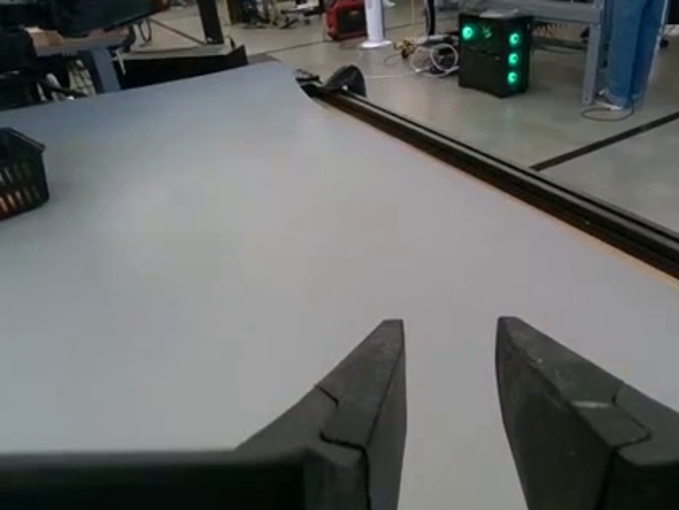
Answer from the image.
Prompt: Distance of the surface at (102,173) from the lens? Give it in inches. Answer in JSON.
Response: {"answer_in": 22.9}

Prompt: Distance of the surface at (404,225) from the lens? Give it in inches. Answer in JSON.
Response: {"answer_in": 16.5}

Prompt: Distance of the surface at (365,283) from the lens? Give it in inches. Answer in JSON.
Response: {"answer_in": 14.1}

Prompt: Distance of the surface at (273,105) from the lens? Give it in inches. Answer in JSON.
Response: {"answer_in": 29.0}

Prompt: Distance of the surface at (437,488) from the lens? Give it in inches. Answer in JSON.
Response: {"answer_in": 8.8}

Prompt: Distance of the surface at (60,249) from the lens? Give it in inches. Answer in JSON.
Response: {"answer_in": 17.6}

